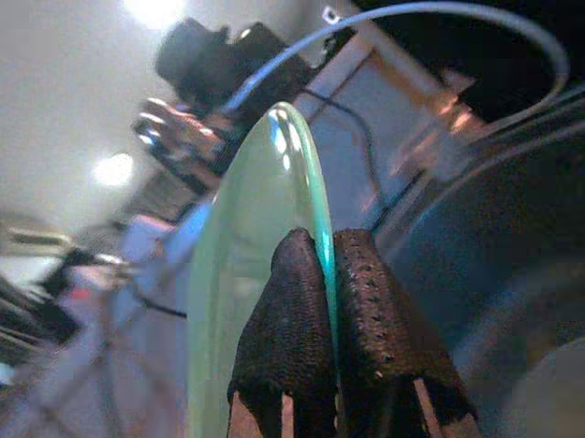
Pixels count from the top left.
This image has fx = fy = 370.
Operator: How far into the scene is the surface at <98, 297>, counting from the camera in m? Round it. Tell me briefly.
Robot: It's about 0.52 m away.
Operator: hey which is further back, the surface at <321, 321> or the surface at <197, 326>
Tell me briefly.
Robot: That would be the surface at <197, 326>.
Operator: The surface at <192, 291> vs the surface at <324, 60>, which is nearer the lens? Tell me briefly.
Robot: The surface at <192, 291> is closer to the camera.
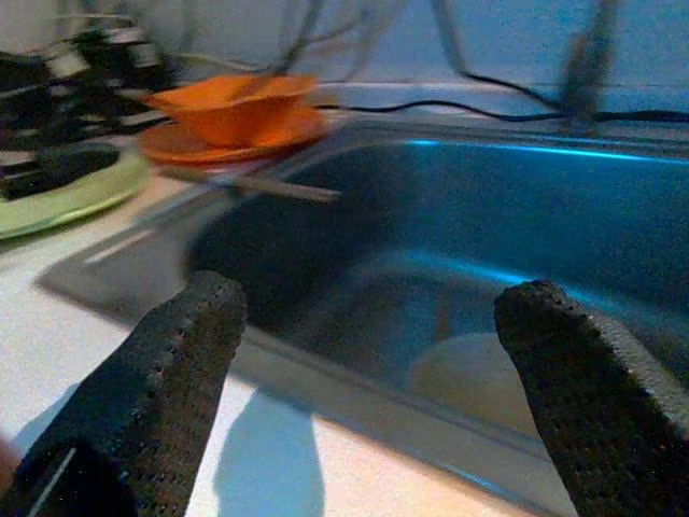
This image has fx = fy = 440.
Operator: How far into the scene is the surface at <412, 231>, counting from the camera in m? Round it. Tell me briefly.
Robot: It's about 0.52 m away.
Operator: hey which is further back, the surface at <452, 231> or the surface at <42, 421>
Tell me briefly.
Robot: That would be the surface at <452, 231>.
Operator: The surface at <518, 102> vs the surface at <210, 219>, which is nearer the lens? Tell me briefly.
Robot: The surface at <210, 219> is closer to the camera.
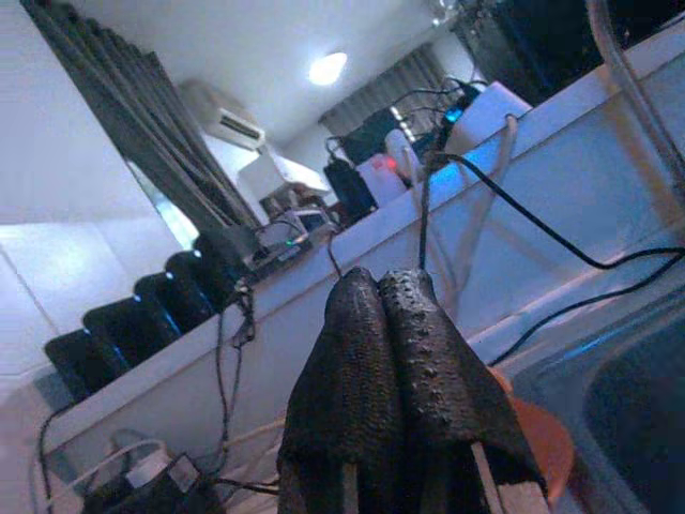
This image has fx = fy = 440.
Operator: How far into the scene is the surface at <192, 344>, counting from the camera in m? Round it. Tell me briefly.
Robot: It's about 0.58 m away.
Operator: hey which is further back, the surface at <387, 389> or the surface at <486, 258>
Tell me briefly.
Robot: That would be the surface at <486, 258>.
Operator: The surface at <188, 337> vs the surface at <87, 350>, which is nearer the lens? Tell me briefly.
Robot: The surface at <188, 337> is closer to the camera.
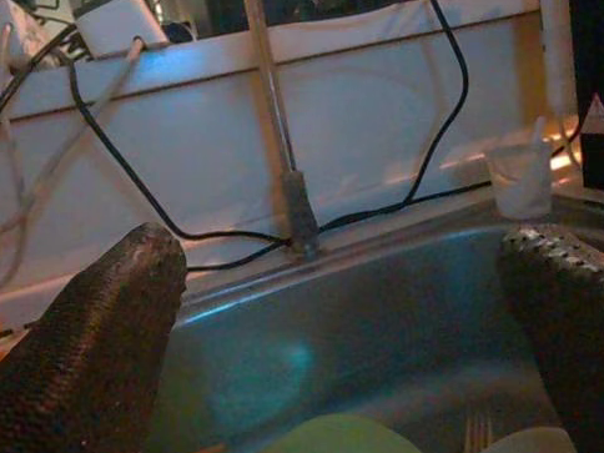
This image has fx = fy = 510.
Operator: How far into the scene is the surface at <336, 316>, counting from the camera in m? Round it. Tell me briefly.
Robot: It's about 0.50 m away.
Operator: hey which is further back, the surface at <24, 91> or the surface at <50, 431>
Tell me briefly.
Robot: That would be the surface at <24, 91>.
